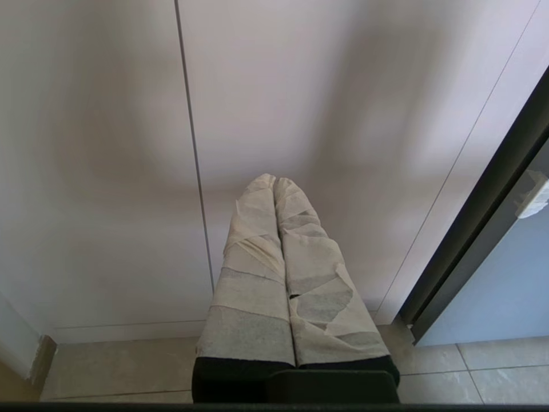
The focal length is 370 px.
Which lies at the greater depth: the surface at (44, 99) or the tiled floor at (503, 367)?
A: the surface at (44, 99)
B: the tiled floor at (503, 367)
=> B: the tiled floor at (503, 367)
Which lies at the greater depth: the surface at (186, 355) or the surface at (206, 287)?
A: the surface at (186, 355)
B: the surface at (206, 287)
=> A: the surface at (186, 355)
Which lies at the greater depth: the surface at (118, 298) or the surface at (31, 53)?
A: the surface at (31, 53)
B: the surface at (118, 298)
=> B: the surface at (118, 298)
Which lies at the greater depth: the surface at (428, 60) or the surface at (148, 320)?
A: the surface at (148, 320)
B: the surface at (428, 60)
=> A: the surface at (148, 320)
